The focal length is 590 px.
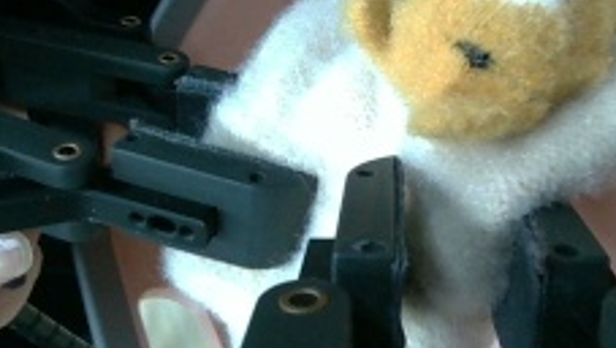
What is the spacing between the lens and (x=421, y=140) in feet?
0.312

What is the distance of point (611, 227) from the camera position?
16.2 cm

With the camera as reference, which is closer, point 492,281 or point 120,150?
point 492,281

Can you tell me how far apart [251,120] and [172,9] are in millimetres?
86

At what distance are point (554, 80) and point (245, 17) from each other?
140 millimetres

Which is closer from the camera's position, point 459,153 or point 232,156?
point 459,153

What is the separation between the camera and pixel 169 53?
0.158 meters

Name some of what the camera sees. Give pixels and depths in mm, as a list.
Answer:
- cream fabric (459,246): 88 mm

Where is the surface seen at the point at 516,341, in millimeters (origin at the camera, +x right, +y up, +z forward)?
(29, -23, 80)

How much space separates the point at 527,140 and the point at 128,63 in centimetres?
10.5

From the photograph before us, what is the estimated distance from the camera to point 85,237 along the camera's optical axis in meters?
0.137

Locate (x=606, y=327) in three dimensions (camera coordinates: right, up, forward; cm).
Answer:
(3.3, -1.7, 6.2)

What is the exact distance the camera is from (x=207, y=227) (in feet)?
0.401

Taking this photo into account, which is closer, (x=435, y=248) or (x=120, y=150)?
(x=435, y=248)

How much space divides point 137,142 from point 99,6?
0.069 m

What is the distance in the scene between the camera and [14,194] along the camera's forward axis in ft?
0.386

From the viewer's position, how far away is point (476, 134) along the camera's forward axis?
0.089 m

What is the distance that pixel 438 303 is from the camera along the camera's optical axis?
0.297 ft
